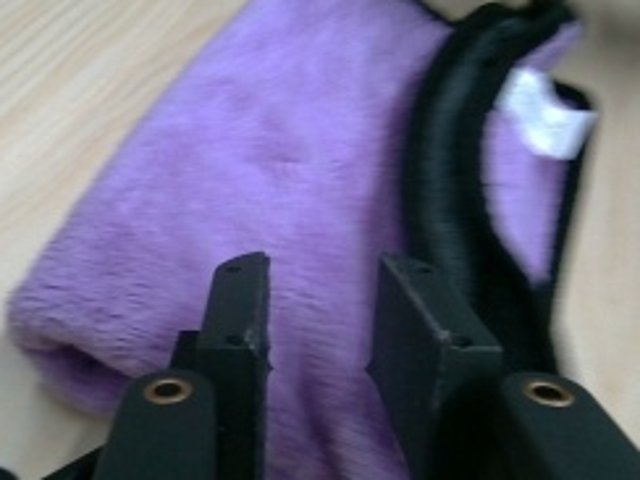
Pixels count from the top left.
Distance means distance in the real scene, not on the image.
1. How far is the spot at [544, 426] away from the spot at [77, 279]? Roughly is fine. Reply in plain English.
Straight-line distance, the spot at [544, 426] to the spot at [77, 279]: 96 millimetres.
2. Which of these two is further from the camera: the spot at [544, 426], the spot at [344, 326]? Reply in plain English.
Of the spot at [544, 426] and the spot at [344, 326], the one with the larger depth is the spot at [344, 326].
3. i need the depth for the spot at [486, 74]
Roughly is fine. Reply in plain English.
The scene depth at the spot at [486, 74] is 214 millimetres.
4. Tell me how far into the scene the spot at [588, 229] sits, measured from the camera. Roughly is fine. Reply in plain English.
The camera sees the spot at [588, 229] at a depth of 233 millimetres.
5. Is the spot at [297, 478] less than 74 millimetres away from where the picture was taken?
No.
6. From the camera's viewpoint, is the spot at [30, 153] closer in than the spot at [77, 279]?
No.
